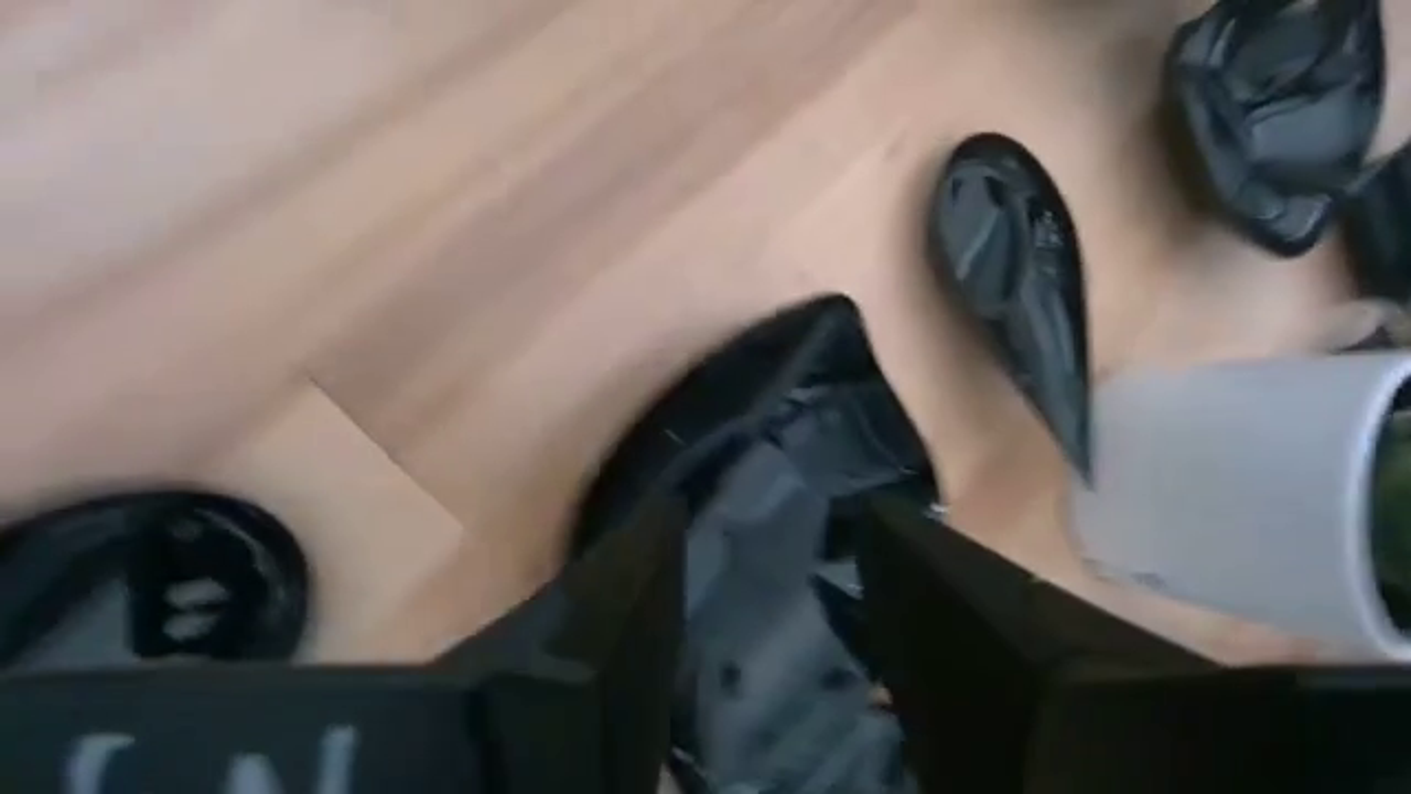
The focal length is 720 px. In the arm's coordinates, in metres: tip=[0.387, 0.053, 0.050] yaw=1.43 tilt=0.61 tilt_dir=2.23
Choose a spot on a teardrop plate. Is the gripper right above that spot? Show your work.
Teardrop plate: pixel (1015, 265)
Where the gripper would land: (698, 516)
Gap right in the image ~ 0.098 m
Gap up in the image ~ 0.062 m
Image right, in the arm's axes = (cos(yaw), sin(yaw)) = (cos(1.43), sin(1.43)) = (0.140, 0.990)
Image up, in the arm's axes = (-sin(yaw), cos(yaw)) = (-0.990, 0.140)
Move = gap right * image right + gap up * image up = 0.098 * (0.140, 0.990) + 0.062 * (-0.990, 0.140) = (-0.048, 0.106) m
New position = tip + move = (0.387, 0.053) + (-0.048, 0.106) = (0.339, 0.159) m
Distance to move = sqrt((-0.048)**2 + 0.106**2) = 0.116 m
Lined up (within 0.02 m)? 0.116 >= 0.02, so no
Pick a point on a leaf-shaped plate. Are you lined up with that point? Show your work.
Leaf-shaped plate: pixel (772, 420)
Where the gripper would land: (698, 516)
Gap right in the image ~ 0.015 m
Gap up in the image ~ 0.018 m
Image right, in the arm's axes = (cos(yaw), sin(yaw)) = (cos(1.43), sin(1.43)) = (0.140, 0.990)
Image up, in the arm's axes = (-sin(yaw), cos(yaw)) = (-0.990, 0.140)
Move = gap right * image right + gap up * image up = 0.015 * (0.140, 0.990) + 0.018 * (-0.990, 0.140) = (-0.016, 0.017) m
New position = tip + move = (0.387, 0.053) + (-0.016, 0.017) = (0.371, 0.070) m
Distance to move = sqrt((-0.016)**2 + 0.017**2) = 0.023 m
Lined up (within 0.02 m)? 0.023 >= 0.02, so no
